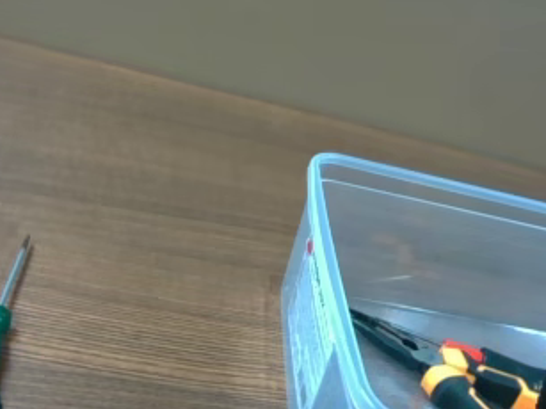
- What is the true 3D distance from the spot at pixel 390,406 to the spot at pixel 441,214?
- 119 mm
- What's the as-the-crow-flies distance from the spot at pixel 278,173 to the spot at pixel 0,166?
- 219 mm
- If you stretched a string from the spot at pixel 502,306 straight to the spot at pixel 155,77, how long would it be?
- 392 mm
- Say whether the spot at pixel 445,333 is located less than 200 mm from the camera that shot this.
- No
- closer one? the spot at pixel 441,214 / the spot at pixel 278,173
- The spot at pixel 441,214
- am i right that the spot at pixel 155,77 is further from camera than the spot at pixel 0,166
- Yes
